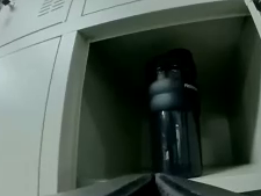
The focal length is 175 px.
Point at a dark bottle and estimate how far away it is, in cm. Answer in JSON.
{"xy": [177, 119], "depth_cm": 24.8}
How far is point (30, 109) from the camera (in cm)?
22.3
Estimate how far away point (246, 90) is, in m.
0.330
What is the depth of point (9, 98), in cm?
24.4
